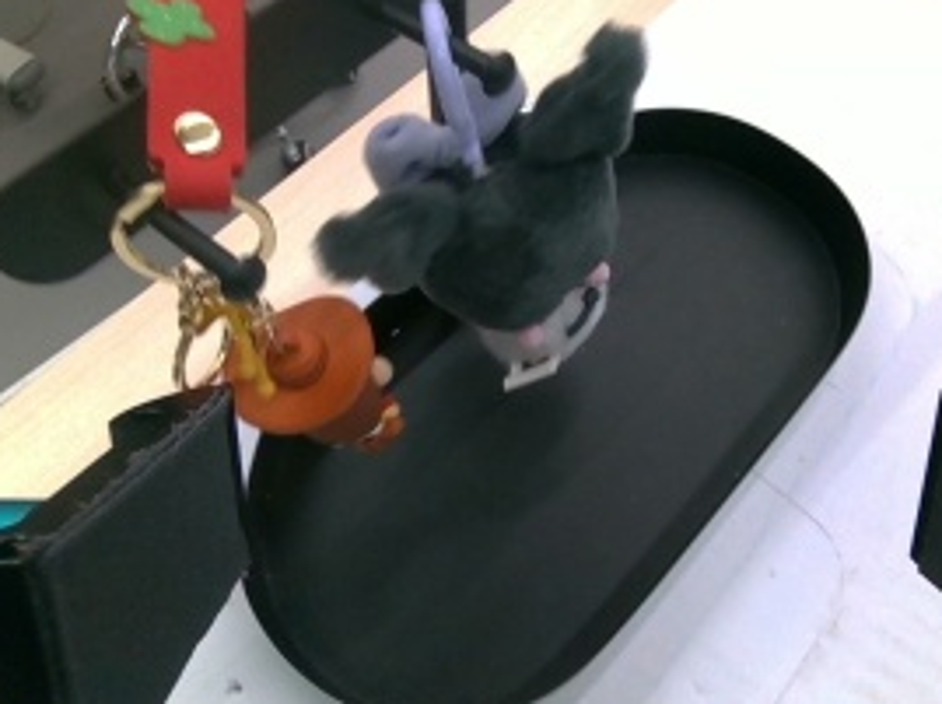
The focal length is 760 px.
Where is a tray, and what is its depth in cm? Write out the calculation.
Position in the image: (463, 551)
Opposite edges: (319, 682), (769, 136)
Apparent size = √((769 - 319)² + (682 - 136)²) = 708 px
True size ≈ 29.9 cm
Distance from the camera = focal length × true size / apparent size = 760 × 29.9 / 708 = 32.1 cm
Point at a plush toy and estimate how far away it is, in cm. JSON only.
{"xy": [495, 232], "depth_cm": 21.2}
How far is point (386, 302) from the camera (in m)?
0.310
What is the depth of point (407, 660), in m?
0.276
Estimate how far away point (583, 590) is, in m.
0.287
